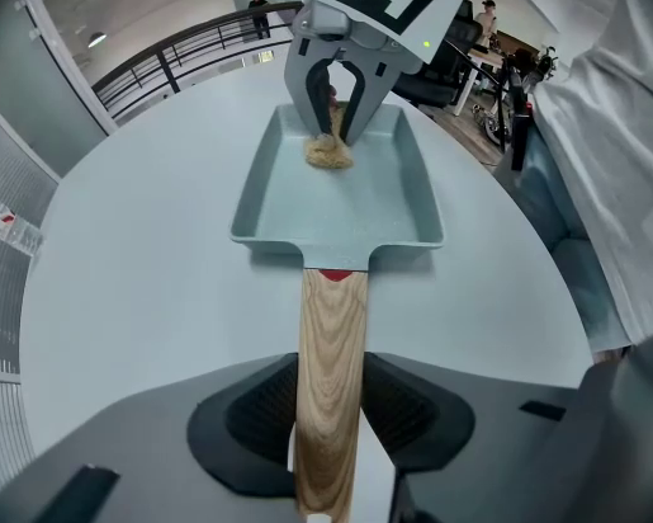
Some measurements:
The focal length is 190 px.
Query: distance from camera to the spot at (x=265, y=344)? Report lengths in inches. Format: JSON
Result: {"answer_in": 5.3}
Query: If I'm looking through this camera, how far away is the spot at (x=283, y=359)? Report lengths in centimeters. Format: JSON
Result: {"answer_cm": 9.8}
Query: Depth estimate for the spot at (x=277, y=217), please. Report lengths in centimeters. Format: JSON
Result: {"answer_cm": 17.3}
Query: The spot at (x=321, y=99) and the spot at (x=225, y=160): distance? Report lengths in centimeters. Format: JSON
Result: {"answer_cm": 13.8}
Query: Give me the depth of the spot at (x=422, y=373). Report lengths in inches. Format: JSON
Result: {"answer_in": 2.8}
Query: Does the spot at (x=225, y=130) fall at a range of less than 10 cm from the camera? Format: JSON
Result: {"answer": false}
